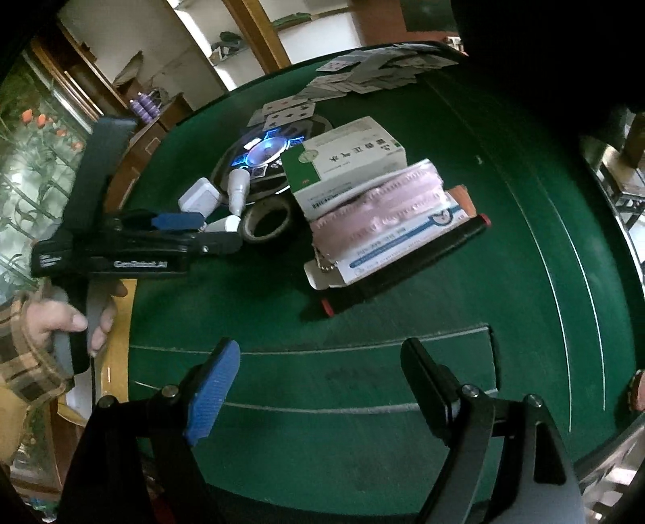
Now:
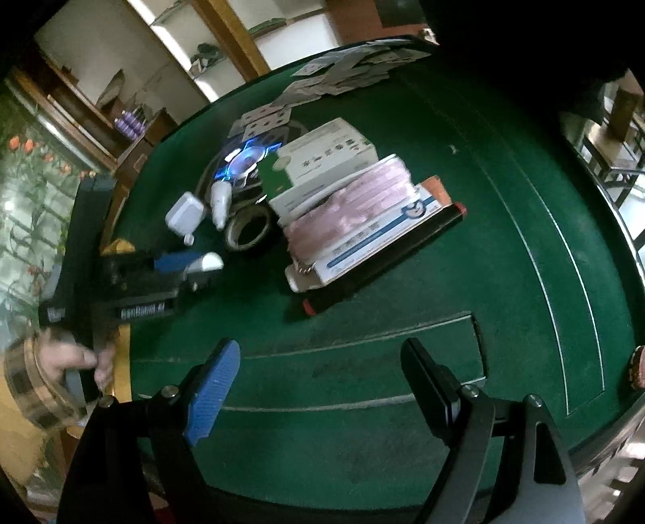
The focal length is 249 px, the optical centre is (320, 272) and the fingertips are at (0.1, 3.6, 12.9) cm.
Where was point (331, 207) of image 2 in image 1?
[364, 205]
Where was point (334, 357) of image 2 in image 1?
[348, 360]
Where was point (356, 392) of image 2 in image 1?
[368, 398]
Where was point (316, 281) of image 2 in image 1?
[337, 281]
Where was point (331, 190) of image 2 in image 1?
[363, 189]
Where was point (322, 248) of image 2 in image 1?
[348, 247]
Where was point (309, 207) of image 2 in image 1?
[339, 204]
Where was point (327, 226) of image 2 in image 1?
[357, 224]
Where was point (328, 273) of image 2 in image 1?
[350, 273]
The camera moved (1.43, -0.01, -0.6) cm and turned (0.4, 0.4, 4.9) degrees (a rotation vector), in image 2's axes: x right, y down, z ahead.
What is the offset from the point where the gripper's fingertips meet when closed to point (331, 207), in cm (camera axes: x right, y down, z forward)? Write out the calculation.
Match in image 1: (364, 205)
Lens distortion: small
Corrected for the turn = (364, 205) rotated by (-0.4, -0.4, -4.9) degrees = (356, 204)
Disparity in x = 356 − 331 = 25 px
Pixels from centre = 356 − 320 = 36 px
Depth = (focal length × move right − pixels from centre × move ahead) ÷ disparity = (249 × 1.43 − 36 × (-0.6)) ÷ 25 = (356.07 − (-21.6)) ÷ 25 = 377.67 ÷ 25 = 15.1 cm
Right of the camera ≈ 0.7 cm
Down from the camera ≈ -4.1 cm
Offset = (right, down, depth) − fingertips = (0.7, -4.1, 15.1) − (0.1, 3.6, 12.9) = (0.6, -7.7, 2.2) cm
Between the fingers? no
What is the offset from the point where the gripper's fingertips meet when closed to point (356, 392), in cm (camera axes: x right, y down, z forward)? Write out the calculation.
Match in image 1: (368, 398)
Lens distortion: too large to triangulate
Depth ≈ 15.7 cm
Right of the camera ≈ 2.5 cm
Down from the camera ≈ 8.3 cm
Offset = (right, down, depth) − fingertips = (2.5, 8.3, 15.7) − (0.1, 3.6, 12.9) = (2.4, 4.7, 2.8) cm
Between the fingers? no
